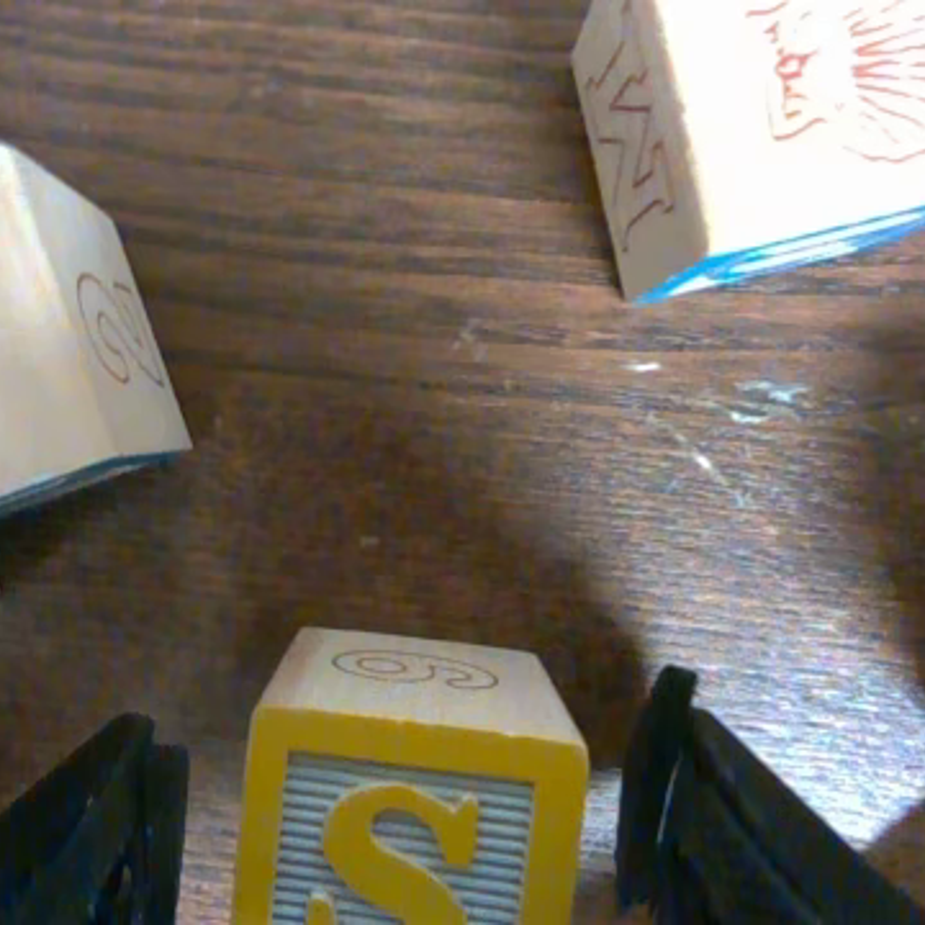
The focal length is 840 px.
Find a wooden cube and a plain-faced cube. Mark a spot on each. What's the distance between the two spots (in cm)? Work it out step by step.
Wooden cube: pixel (420, 754), depth ≈ 7.4 cm
Plain-faced cube: pixel (808, 124), depth ≈ 7.2 cm
Difference across the image ≈ 6.5 cm
Depth difference = 7.4 − 7.2 = 0.2 cm
Distance = √(difference across the image² + depth difference²) = √(6.5² + 0.2²) = 6.5 cm
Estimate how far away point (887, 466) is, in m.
0.104
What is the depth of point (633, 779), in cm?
9.1
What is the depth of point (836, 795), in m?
0.103
